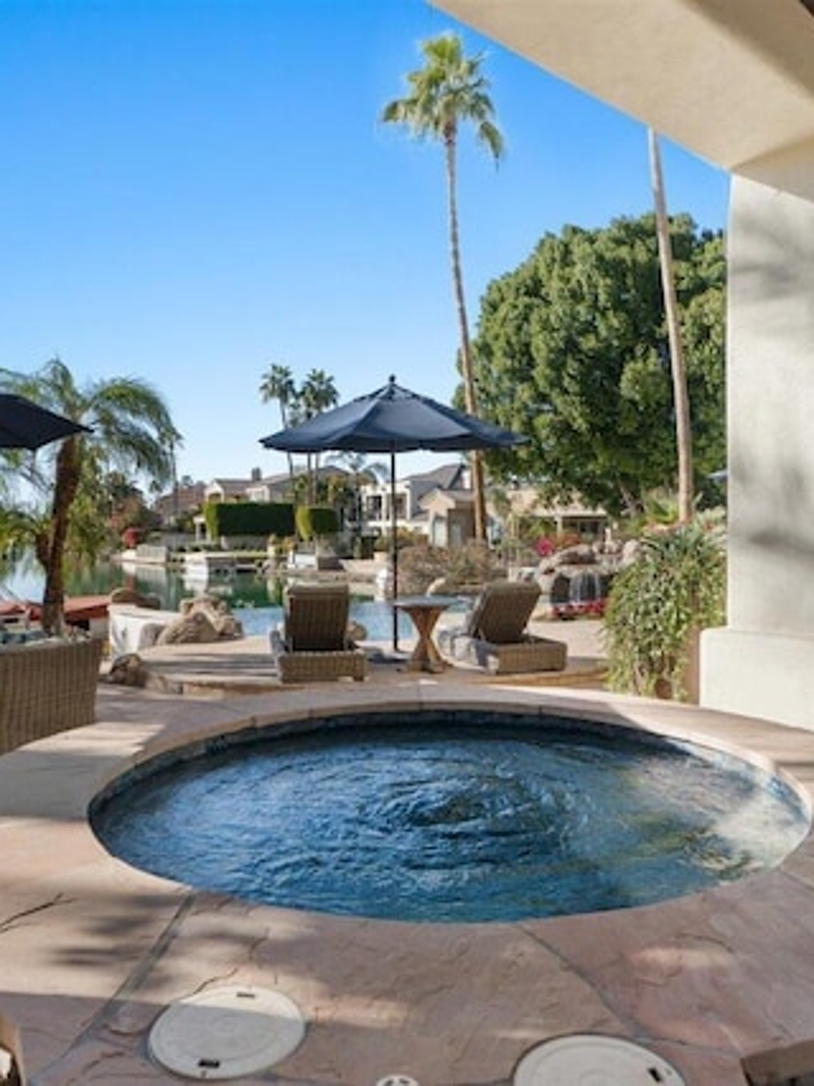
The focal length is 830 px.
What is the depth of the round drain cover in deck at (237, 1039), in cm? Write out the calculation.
Edges: (148, 1033), (306, 1033)
Actual size ≈ 30.9 cm
Size in pixels = 306 − 148 = 158 px
Depth = focal length × actual size / size in pixels = 830 × 30.9 / 158 = 162.3 cm
